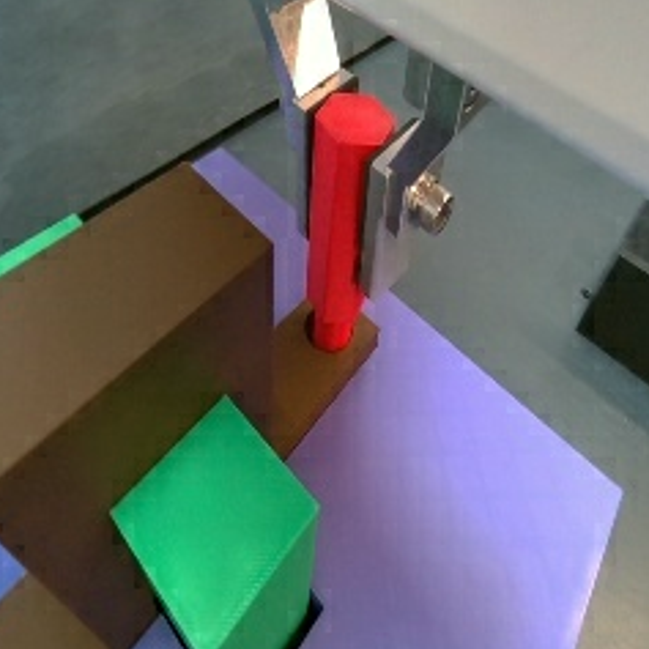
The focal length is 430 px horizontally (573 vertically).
1. From the camera's point of view, is point (340,17) or point (283,507) farther away?
(A) point (283,507)
(B) point (340,17)
(B)
2. Which is nearer to us in this shot, point (390,69) or point (83,642)?
(A) point (83,642)
(B) point (390,69)
(A)
3. Is point (225,165) nearer the camera than point (332,127) is?
(A) Yes
(B) No
(B)
4. How far apart, point to point, are point (332,127) and point (283,507)?
(A) 0.317m
(B) 0.124m
(C) 0.078m
(D) 0.198m
(C)
5. Guess how far point (154,507) is from the lens.
(A) 0.085m
(B) 0.133m
(A)
6. Work out how far point (225,165) is from point (390,69).
(A) 0.269m
(B) 0.145m
(A)
